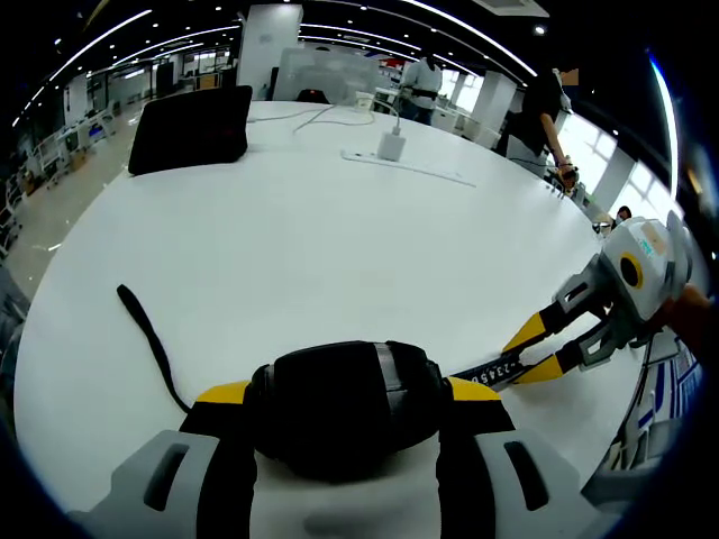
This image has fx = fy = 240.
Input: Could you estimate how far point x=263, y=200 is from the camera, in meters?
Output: About 0.270 m from the camera.
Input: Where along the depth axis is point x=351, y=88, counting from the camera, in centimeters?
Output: Approximately 81.2 cm.
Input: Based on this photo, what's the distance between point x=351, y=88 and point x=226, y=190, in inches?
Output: Roughly 35.7 in in a straight line.
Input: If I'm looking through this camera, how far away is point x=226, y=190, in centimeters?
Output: Depth: 27.3 cm.
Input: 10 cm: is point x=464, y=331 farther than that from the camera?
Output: Yes.
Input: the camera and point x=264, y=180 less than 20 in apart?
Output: Yes.
